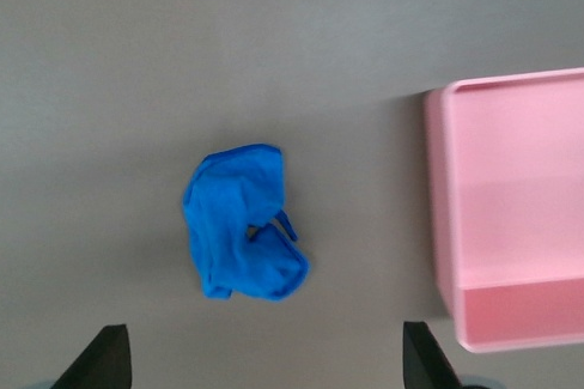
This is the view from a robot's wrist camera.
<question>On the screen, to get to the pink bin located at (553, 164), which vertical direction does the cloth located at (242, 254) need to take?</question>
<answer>up</answer>
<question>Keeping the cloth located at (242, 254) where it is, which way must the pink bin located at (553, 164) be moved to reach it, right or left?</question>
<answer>left</answer>
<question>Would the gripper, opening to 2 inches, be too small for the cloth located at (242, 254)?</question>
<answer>yes</answer>
